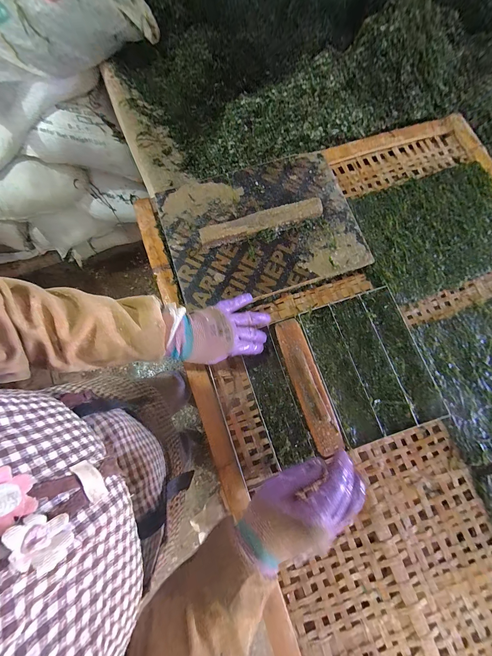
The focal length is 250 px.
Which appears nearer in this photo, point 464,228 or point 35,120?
point 464,228

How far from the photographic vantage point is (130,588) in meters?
0.211

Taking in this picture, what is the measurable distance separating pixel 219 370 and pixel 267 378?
87 mm

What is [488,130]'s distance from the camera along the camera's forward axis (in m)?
0.653

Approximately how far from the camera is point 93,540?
17.9 centimetres

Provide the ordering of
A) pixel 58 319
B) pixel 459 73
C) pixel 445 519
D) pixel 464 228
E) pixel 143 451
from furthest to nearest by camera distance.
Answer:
pixel 459 73 → pixel 464 228 → pixel 445 519 → pixel 143 451 → pixel 58 319

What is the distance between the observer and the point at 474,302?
1.614ft

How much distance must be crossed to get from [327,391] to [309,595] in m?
0.313

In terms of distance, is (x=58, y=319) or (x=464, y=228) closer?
(x=58, y=319)

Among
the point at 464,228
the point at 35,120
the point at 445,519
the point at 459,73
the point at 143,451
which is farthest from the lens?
the point at 35,120

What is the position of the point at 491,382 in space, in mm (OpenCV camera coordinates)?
(442, 99, 443)

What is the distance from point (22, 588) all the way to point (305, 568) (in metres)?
0.410

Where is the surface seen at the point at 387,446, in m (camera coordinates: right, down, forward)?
(0.245, 0.206, 0.428)

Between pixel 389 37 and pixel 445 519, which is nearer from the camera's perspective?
pixel 445 519

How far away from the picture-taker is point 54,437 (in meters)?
0.211

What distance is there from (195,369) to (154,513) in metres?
0.208

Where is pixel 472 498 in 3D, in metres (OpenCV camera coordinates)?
(0.380, 0.287, 0.413)

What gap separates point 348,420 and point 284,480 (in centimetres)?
19.5

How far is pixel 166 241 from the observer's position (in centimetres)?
48.1

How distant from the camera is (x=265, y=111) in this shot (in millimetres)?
600

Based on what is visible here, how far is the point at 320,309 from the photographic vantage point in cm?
45.6

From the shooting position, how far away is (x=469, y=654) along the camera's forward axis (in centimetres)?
37.4

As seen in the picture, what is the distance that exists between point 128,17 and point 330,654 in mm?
1462
